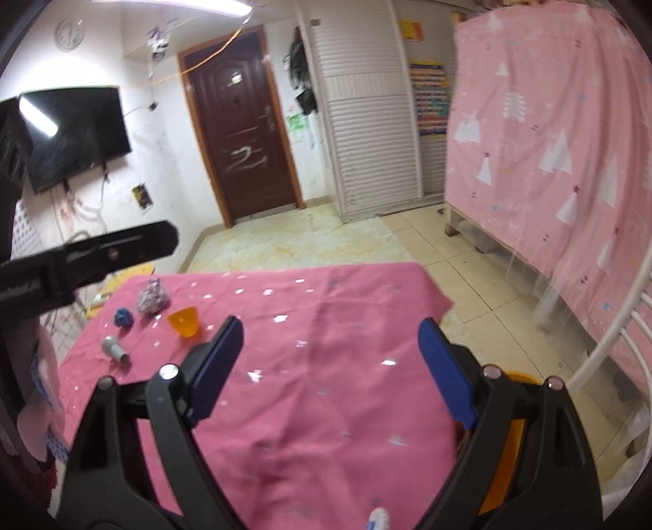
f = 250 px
From where the picture was taken, the brown door at (x=241, y=139) is about two thousand one hundred sixty-nine millimetres away.
A straight line from the brown door at (x=241, y=139) to the blue scrap at (x=123, y=317) would be two thousand three hundred thirty-nine millimetres long.
Measured from the camera, the blue scrap at (x=123, y=317) is two hundred seventy-nine millimetres away.
Looking at the orange plastic cup at (x=184, y=322) and the crumpled silvery wrapper at (x=152, y=297), the camera sits closer to the orange plastic cup.
The depth of the pink starred tablecloth at (x=326, y=334) is two hundred thirty-five millimetres.
